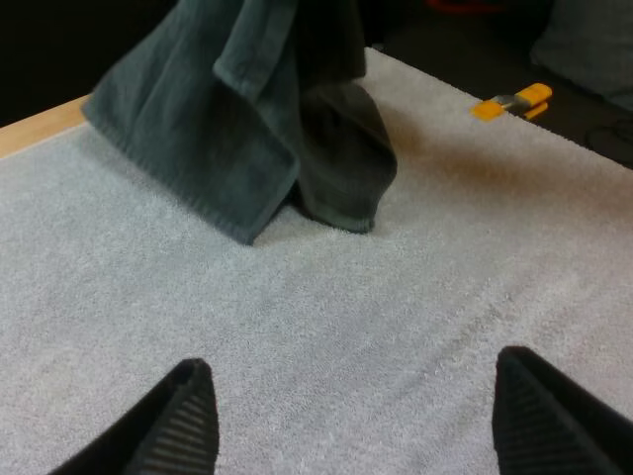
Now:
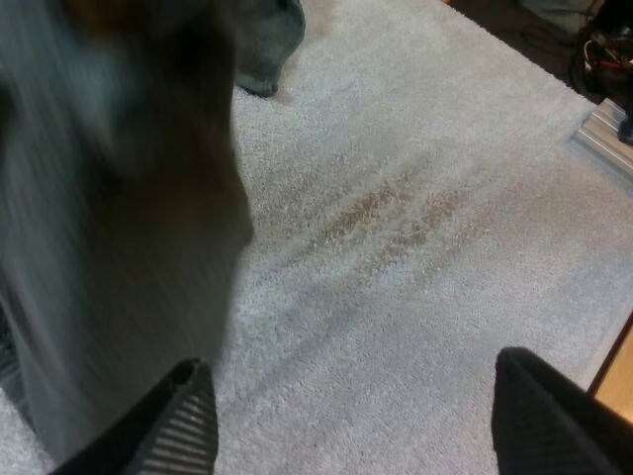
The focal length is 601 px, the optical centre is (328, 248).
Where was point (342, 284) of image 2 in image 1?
[457, 414]
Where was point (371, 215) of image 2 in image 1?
[479, 339]
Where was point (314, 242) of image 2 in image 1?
[424, 372]
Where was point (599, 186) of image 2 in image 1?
out of view
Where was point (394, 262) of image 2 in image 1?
hidden
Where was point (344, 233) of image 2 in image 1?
[453, 360]
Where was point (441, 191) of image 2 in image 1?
[549, 309]
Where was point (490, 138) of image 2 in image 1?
[593, 249]
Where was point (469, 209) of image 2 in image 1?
[580, 325]
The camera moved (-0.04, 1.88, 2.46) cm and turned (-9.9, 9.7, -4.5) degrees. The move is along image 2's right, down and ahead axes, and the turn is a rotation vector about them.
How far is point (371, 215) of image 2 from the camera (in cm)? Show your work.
Same point in image 1: (479, 339)
Lens distortion: small
With the camera's turn undone = (479, 339) rotated by (9.9, -9.7, 4.5) degrees = (370, 240)
Shift in y = 240 - 215 = 25 px
Pixels from centre = 240 - 248 = -8 px
Depth = (focal length × move down - pixels from centre × move ahead) / shift = (601 × 1.88 - (-8) × 2.46) / 25 = (1129.88 - (-19.68)) / 25 = 1149.56 / 25 = 46.0 cm
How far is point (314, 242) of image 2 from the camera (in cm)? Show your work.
Same point in image 1: (424, 372)
Lens distortion: small
With the camera's turn undone = (424, 372) rotated by (9.9, -9.7, 4.5) degrees = (315, 268)
Shift in y = 268 - 242 = 26 px
Pixels from centre = 268 - 248 = 20 px
Depth = (focal length × move down - pixels from centre × move ahead) / shift = (601 × 1.88 - 20 × 2.46) / 26 = (1129.88 - 49.2) / 26 = 1080.68 / 26 = 41.6 cm
